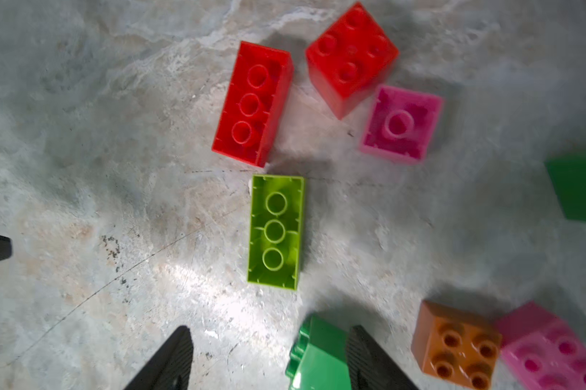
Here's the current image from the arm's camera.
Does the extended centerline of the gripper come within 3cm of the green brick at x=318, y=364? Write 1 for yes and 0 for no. 0
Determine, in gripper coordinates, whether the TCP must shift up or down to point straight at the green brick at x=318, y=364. Down
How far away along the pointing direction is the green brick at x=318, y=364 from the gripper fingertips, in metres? About 0.021m
